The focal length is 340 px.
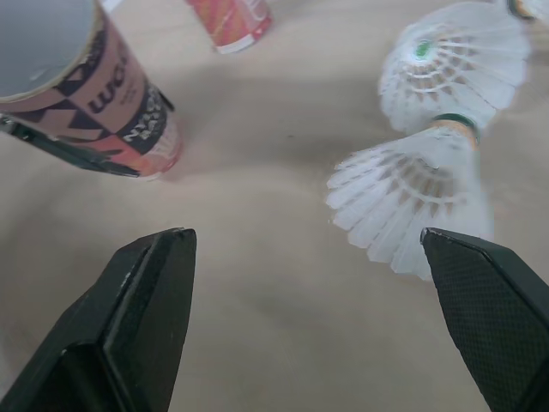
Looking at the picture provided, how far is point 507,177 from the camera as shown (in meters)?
0.148

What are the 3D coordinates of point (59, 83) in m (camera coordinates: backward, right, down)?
(-0.137, -0.088, -0.051)

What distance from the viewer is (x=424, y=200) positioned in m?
0.146

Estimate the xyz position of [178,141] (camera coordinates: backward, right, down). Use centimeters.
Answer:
(-26.0, -7.4, -5.1)

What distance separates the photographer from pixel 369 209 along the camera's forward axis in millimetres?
158

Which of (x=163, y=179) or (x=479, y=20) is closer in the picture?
(x=479, y=20)

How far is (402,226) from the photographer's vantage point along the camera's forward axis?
148mm

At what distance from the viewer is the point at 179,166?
259 millimetres

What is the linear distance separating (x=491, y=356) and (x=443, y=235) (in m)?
0.032

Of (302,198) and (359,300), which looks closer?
(359,300)

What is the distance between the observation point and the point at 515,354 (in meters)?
0.063

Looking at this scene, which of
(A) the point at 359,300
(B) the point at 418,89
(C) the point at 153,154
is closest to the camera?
(A) the point at 359,300

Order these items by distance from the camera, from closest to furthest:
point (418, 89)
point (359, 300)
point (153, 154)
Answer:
point (359, 300)
point (418, 89)
point (153, 154)

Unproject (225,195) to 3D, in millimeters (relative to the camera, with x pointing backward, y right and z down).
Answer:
(-218, -32, -7)

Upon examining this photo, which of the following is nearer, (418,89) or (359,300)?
(359,300)

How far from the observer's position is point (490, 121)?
16.7 cm

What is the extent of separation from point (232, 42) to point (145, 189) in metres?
0.165

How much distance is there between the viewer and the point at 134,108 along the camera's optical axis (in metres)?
0.189

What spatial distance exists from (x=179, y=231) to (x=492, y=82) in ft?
0.541

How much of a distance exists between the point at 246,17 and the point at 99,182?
0.655ft

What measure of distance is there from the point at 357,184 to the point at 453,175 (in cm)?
4.2

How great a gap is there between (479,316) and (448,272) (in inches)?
0.61

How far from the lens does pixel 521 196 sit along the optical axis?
14.1 centimetres
